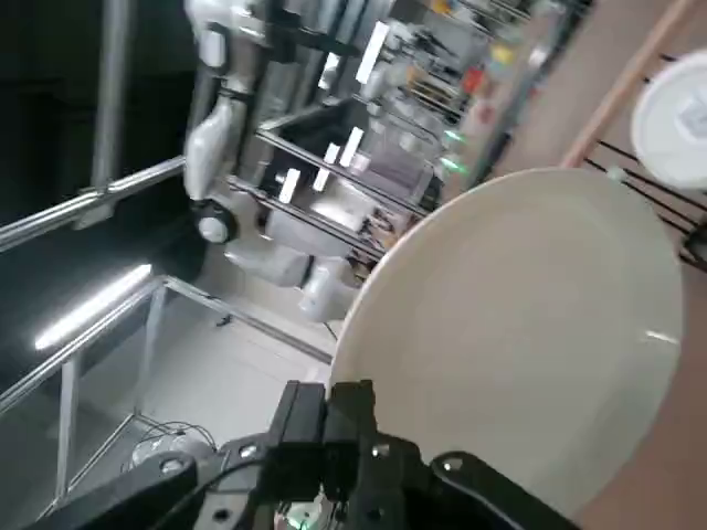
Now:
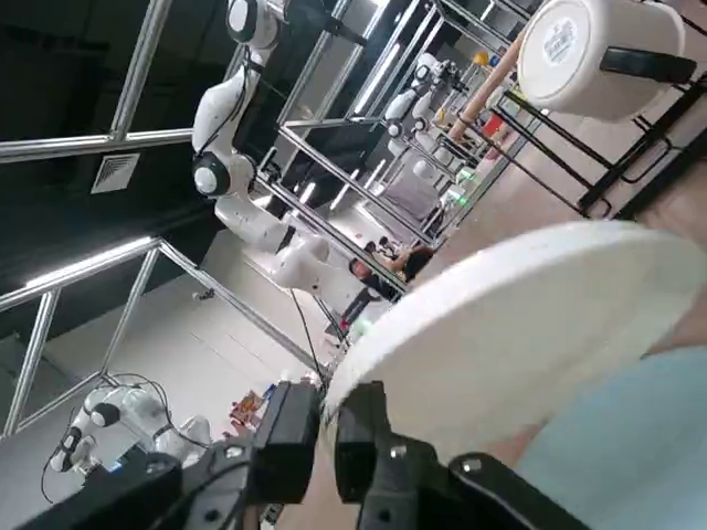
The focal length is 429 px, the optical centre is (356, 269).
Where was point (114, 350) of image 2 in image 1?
[143, 390]
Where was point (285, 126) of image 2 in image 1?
[264, 130]
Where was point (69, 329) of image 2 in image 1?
[91, 366]
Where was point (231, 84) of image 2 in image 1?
[218, 121]
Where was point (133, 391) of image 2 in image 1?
[178, 438]
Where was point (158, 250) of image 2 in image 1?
[165, 287]
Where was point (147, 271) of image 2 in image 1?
[159, 308]
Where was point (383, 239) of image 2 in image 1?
[376, 210]
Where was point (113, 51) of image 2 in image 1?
[65, 82]
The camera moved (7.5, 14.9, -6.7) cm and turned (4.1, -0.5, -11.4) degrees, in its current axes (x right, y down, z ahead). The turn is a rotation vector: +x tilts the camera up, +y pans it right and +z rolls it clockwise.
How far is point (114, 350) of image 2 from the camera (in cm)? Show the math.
Match in image 1: (143, 390)
Lens distortion: small
Corrected for the turn = (143, 390) rotated by (-4.1, 0.5, 11.4) degrees = (121, 378)
Parallax in y = 378 − 350 = 28 px
Pixels from centre = 378 − 269 = 109 px
Depth = (focal length × move down − pixels from centre × move ahead) ÷ parallax = (429 × 14.9 − 109 × (-6.7)) ÷ 28 = (6392.1 − (-730.3)) ÷ 28 = 7122.4 ÷ 28 = 254.4 cm
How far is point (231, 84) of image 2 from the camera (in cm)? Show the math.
Match in image 1: (218, 121)
Lens distortion: small
Corrected for the turn = (218, 121) rotated by (-4.1, 0.5, 11.4) degrees = (253, 132)
Parallax in y = 132 − 84 = 48 px
Pixels from centre = 132 − 269 = -137 px
Depth = (focal length × move down − pixels from centre × move ahead) ÷ parallax = (429 × 14.9 − (-137) × (-6.7)) ÷ 48 = (6392.1 − 917.9) ÷ 48 = 5474.2 ÷ 48 = 114.0 cm
